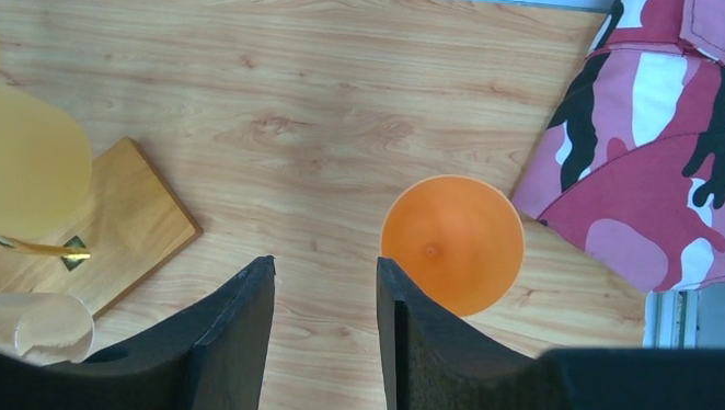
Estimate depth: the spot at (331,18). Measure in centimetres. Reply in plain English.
The camera is separated from the spot at (331,18) by 46.9 centimetres.
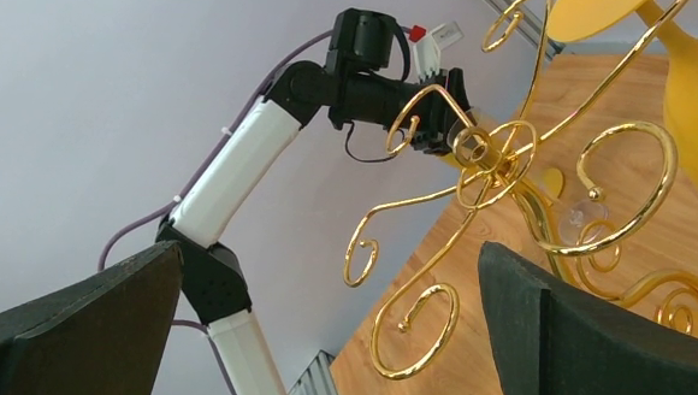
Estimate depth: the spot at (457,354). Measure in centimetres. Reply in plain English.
The camera is separated from the spot at (457,354) by 70.1 centimetres.
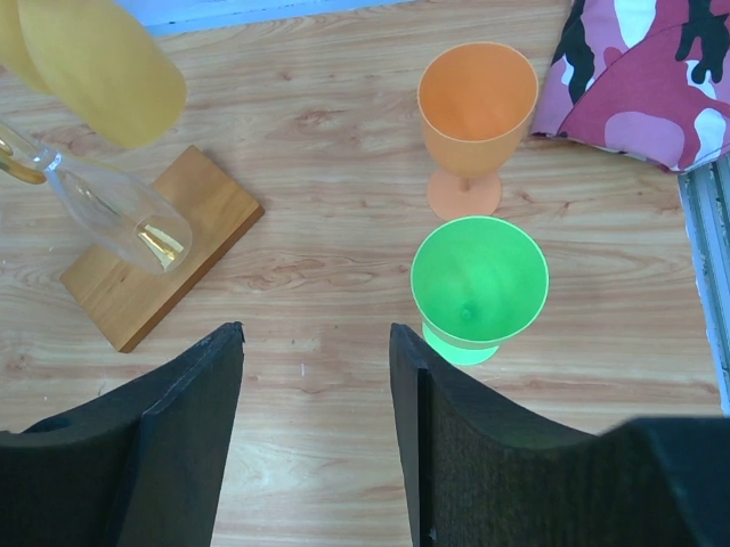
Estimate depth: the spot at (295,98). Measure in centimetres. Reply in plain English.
The camera is separated from the spot at (295,98) by 56.5 centimetres.
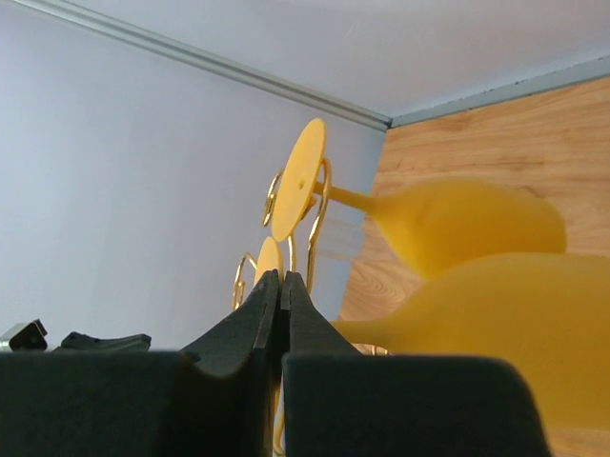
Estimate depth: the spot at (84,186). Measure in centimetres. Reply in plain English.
The camera is separated from the spot at (84,186) by 81.1 centimetres.
